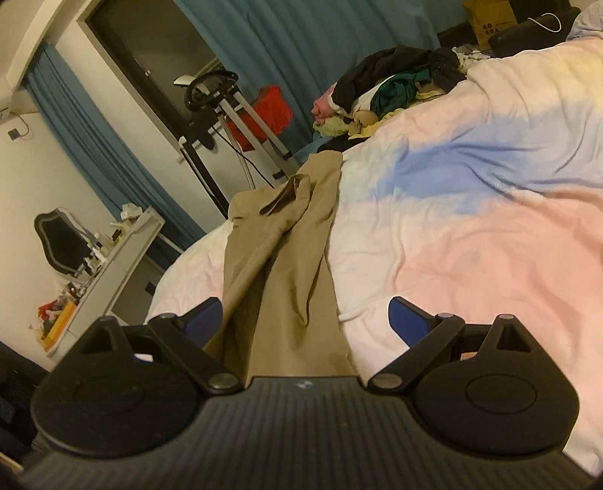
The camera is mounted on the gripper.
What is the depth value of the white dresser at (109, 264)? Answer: 1.24 m
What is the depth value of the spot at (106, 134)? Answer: 1.53 m
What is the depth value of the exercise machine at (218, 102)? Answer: 0.97 m
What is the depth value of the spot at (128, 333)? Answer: 0.07 m
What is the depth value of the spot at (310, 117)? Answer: 1.49 m
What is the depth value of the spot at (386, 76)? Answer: 1.01 m
